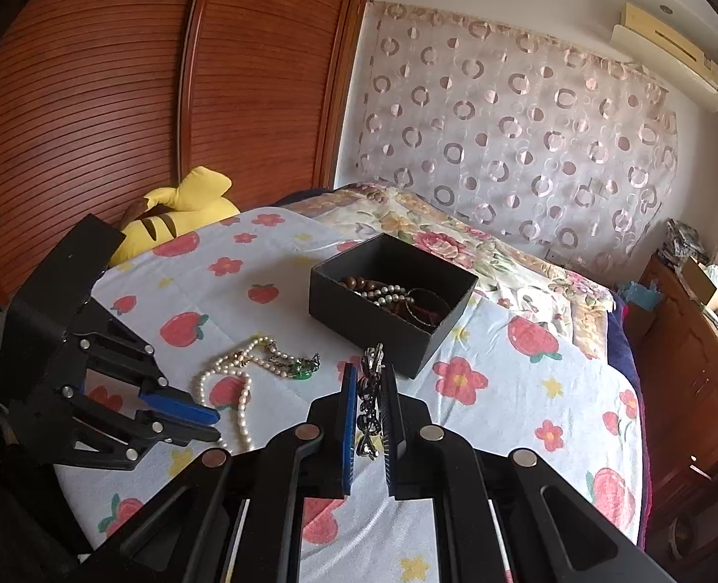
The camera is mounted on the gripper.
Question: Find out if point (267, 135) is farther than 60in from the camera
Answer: no

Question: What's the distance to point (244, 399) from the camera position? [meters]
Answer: about 0.214m

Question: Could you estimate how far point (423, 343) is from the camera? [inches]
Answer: about 9.1in

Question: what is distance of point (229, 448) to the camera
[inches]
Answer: about 7.1in

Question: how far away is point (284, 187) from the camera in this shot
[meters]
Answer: about 1.229m

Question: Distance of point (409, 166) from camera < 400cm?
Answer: yes

